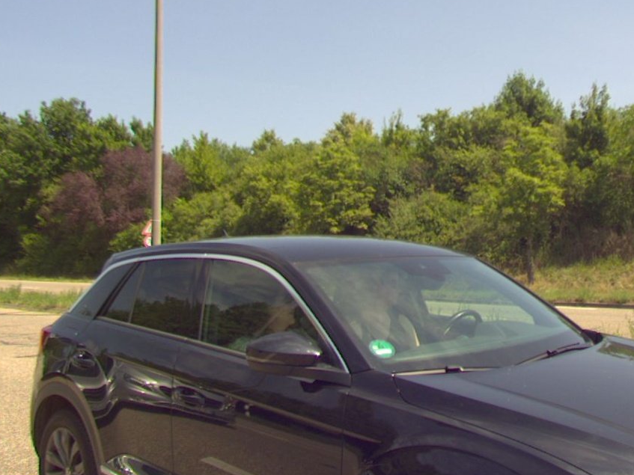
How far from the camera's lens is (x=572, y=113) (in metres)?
30.6

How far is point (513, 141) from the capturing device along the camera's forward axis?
33340mm

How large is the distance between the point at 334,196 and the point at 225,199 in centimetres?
1288

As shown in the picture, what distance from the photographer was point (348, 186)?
110 ft

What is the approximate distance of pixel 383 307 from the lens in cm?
388

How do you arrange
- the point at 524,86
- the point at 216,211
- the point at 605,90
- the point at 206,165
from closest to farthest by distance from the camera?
the point at 605,90, the point at 524,86, the point at 216,211, the point at 206,165

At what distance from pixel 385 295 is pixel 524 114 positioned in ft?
120

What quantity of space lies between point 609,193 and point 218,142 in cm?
3732

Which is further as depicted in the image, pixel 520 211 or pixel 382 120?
pixel 382 120

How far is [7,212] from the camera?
64160 millimetres

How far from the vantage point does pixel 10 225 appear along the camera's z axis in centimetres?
6130

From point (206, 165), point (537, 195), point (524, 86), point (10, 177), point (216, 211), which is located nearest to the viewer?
point (537, 195)

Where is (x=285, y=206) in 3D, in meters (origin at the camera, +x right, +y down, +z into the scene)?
(-1.48, -1.56, 38.33)

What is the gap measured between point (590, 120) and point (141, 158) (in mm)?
30687

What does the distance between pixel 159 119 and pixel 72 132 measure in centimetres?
4471

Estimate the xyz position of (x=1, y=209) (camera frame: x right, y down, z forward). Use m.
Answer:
(-26.18, -2.30, 67.32)

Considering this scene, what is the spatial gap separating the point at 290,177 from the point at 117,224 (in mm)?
13705

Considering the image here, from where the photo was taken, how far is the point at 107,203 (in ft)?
160

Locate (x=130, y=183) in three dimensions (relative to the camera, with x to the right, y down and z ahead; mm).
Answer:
(-11867, -3398, 50725)

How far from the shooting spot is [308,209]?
34.4 m

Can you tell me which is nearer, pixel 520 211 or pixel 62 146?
pixel 520 211

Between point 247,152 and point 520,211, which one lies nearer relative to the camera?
point 520,211

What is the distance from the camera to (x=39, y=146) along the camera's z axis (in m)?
58.2
